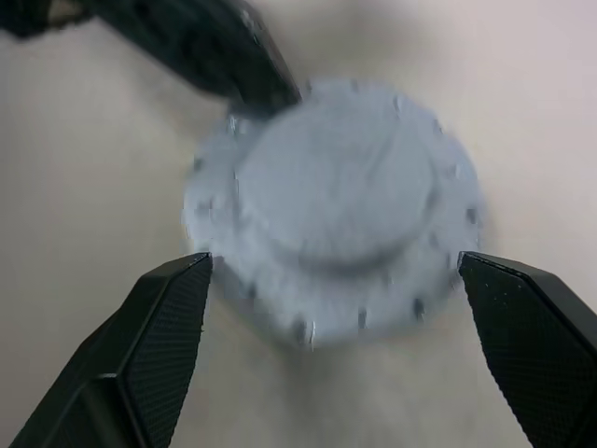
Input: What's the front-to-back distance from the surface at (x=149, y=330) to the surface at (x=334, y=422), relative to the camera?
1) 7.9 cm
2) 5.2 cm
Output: 2)
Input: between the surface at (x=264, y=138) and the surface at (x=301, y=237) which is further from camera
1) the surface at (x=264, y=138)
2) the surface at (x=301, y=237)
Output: 1)
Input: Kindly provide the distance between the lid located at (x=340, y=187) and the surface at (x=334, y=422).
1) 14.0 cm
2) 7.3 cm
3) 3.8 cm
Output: 2)
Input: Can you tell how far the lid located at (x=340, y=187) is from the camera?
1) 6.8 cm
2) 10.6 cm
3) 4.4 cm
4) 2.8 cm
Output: 2)
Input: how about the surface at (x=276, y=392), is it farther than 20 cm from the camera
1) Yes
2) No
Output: 2)
